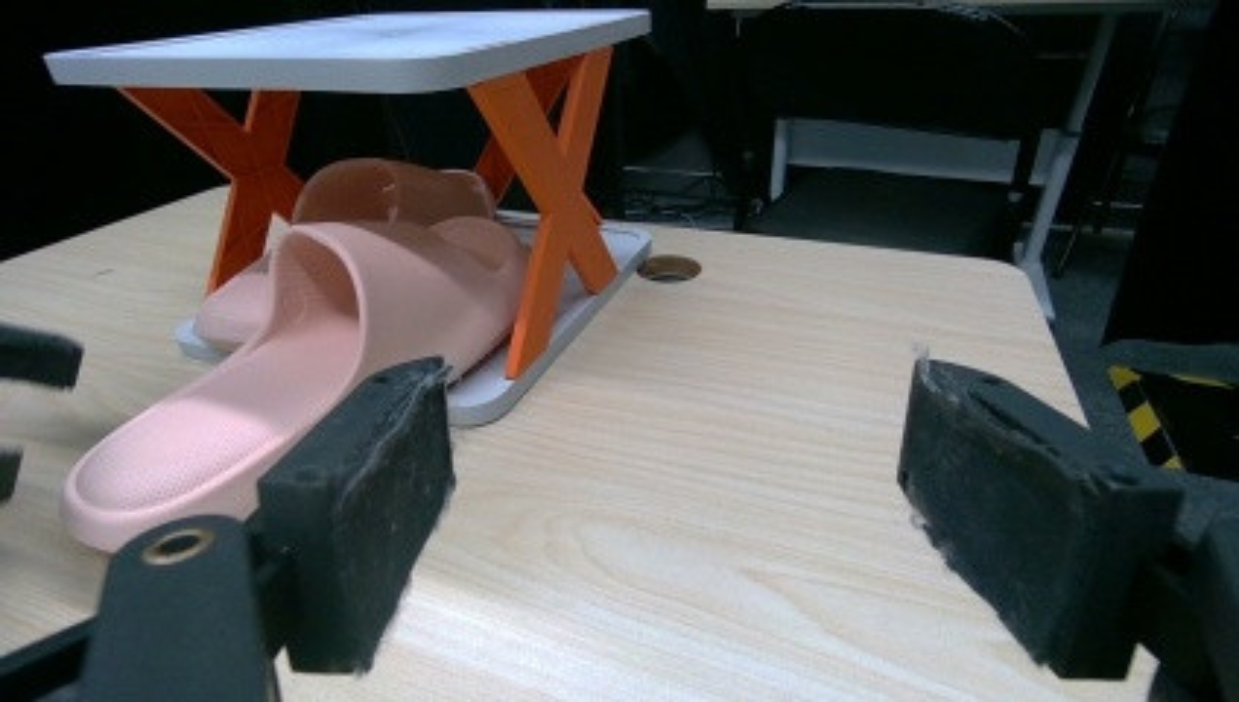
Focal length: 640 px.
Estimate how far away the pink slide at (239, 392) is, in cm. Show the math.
Real size ~ 24.1 cm
Edges: (63, 509), (494, 223)
Size in the image = sqrt((494 - 63)**2 + (509 - 223)**2) = 517 px
Distance = focal length * real size / size in the image = 640 * 24.1 / 517 = 29.8 cm
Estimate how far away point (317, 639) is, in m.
0.067
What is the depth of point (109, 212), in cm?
100.2
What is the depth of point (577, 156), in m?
0.355
